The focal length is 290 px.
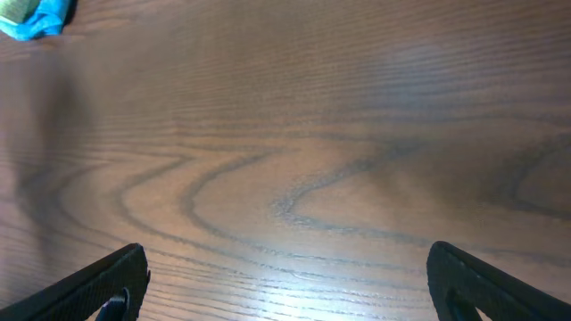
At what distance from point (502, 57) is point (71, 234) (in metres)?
0.425

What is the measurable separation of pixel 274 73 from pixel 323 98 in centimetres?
5.3

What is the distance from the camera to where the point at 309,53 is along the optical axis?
239mm

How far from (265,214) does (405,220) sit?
0.101m

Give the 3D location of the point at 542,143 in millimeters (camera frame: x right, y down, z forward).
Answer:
(149, -9, 164)

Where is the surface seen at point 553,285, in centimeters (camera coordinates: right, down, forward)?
(14.2, 6.6, 15.1)

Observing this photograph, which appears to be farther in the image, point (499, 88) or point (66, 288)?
point (499, 88)

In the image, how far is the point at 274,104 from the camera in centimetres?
24.3

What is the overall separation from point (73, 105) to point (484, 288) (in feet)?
1.464

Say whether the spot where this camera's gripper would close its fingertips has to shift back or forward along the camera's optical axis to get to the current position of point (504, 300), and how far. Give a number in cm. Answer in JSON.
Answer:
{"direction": "back", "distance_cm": 3.2}

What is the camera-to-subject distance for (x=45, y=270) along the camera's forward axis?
0.326 metres

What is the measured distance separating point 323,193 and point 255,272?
80 mm

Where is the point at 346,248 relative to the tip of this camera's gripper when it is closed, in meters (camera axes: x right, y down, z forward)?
(0.044, 0.026, 0.102)

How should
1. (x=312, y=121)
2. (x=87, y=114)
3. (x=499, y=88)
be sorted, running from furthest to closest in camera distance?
(x=87, y=114)
(x=312, y=121)
(x=499, y=88)

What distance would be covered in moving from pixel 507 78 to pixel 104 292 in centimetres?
22.8

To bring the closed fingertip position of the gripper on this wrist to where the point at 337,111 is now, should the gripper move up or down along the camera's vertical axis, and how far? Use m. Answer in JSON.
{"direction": "up", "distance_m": 0.071}

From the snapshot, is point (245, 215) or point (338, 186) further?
point (245, 215)

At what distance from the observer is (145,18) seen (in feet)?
1.116

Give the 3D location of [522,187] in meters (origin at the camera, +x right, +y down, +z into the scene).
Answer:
(0.137, 0.016, 0.164)

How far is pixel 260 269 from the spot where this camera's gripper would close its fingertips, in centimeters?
13.6

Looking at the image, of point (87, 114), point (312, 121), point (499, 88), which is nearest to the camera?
point (499, 88)

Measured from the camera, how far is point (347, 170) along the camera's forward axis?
8.14 inches

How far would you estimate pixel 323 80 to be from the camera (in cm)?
22.8

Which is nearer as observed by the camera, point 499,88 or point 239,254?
point 499,88

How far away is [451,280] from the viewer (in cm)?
8.2

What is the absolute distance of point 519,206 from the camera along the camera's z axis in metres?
0.163

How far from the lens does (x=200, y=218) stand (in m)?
0.252
